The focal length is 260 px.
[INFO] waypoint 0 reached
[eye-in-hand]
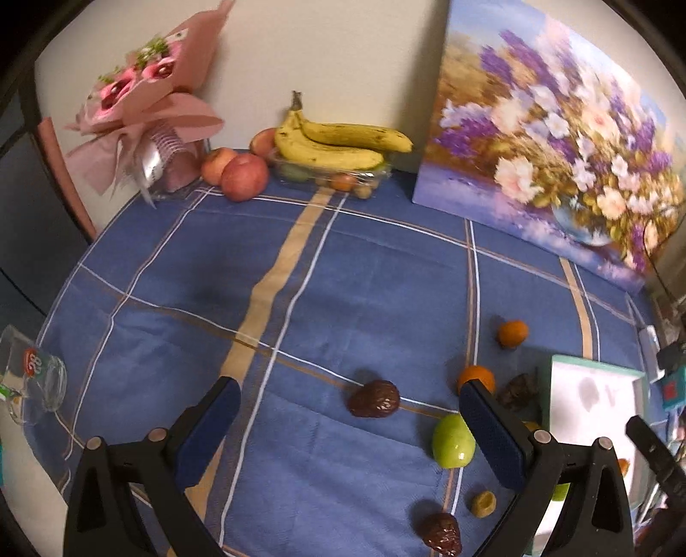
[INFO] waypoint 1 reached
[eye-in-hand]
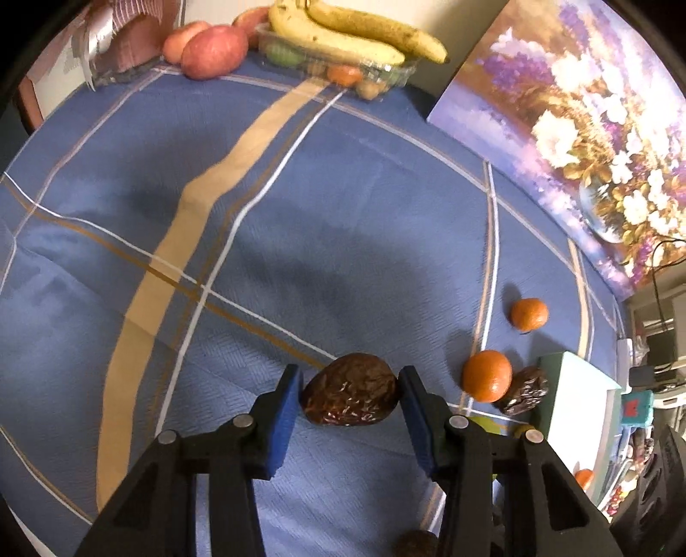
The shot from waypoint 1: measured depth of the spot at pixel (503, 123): 217 mm
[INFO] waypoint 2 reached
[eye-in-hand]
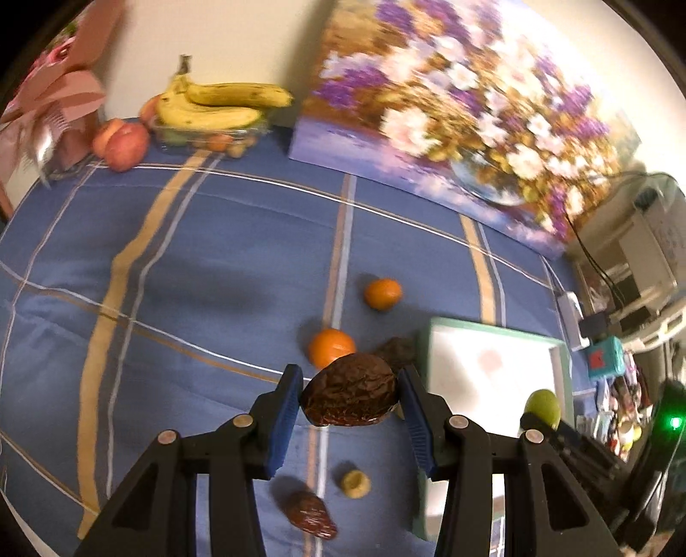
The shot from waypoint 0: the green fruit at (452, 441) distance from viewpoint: 179 mm
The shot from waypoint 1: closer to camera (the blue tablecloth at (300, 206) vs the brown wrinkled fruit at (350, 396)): The brown wrinkled fruit
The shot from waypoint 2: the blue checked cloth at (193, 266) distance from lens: 230 mm
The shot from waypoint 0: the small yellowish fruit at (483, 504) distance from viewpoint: 159 mm
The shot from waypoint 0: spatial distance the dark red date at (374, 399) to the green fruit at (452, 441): 75 mm
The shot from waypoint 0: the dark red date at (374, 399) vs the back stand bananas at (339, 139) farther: The back stand bananas
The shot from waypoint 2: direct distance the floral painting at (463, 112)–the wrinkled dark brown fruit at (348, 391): 371 mm
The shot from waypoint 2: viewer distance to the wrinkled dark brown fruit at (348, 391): 109 mm
